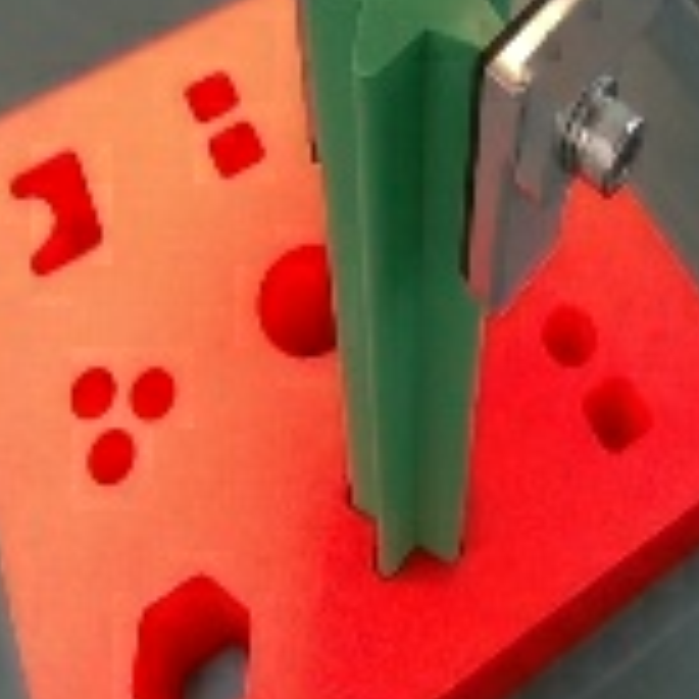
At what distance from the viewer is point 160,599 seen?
0.24 meters

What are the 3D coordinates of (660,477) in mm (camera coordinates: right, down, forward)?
(97, 30, 243)

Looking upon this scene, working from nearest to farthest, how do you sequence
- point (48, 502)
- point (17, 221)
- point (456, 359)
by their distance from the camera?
1. point (456, 359)
2. point (48, 502)
3. point (17, 221)

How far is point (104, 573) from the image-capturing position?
0.784ft

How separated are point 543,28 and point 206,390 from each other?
0.18m

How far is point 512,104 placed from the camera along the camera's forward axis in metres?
0.10

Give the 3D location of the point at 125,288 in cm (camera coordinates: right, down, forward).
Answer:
(-7.8, -1.6, 28.2)

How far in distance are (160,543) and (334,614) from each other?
0.06 metres

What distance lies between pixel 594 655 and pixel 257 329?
143 millimetres

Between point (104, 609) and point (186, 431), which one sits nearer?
point (104, 609)

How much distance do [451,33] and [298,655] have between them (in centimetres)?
15.3

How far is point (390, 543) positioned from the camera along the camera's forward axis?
21.7 centimetres

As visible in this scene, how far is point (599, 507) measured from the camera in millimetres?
240

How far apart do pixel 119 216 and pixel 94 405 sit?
0.06 meters

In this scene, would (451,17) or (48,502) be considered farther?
(48,502)

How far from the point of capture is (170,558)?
0.24 metres

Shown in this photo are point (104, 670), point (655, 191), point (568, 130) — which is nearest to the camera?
point (568, 130)

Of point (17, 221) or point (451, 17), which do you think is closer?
point (451, 17)

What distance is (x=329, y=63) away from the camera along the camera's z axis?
12.8cm

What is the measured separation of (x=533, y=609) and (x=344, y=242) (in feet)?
0.39

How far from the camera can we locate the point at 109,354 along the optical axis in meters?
0.27

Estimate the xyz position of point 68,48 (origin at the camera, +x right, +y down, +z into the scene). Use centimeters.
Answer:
(-14.2, -11.4, 40.7)

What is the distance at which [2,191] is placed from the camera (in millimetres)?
304
